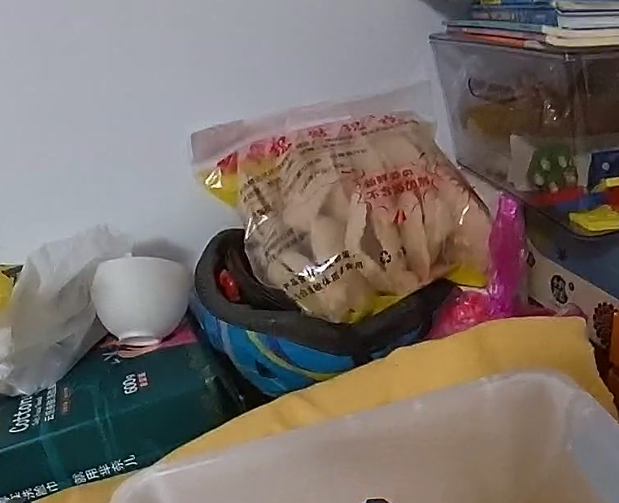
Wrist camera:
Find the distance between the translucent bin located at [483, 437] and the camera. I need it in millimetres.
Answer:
344 millimetres
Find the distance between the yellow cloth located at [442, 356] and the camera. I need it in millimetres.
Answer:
448 millimetres
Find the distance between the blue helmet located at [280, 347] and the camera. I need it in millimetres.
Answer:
519 millimetres
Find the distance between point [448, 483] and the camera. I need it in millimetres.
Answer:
348 millimetres
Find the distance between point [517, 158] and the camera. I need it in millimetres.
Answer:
587 millimetres
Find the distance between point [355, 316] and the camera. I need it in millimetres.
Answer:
528 millimetres
